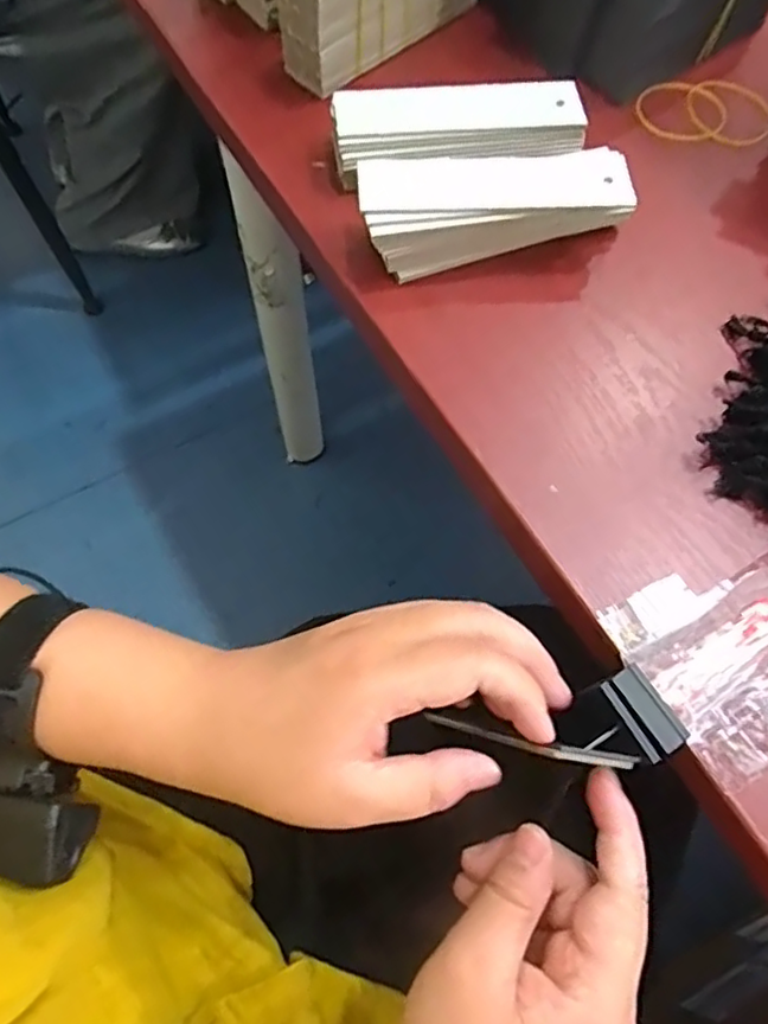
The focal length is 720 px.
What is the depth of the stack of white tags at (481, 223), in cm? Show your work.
Opposite edges: (365, 224), (637, 207)
Physical size ≈ 13.0 cm
Size in pixels = √((637 - 365)² + (224 - 207)²) = 273 px
Distance = focal length × physical size / size in pixels = 720 × 13.0 / 273 = 34.3 cm
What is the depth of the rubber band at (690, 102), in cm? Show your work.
Opposite edges: (634, 111), (727, 112)
Physical size ≈ 5.3 cm
Size in pixels = √((727 - 634)² + (112 - 111)²) = 93 px
Distance = focal length × physical size / size in pixels = 720 × 5.3 / 93 = 41.0 cm
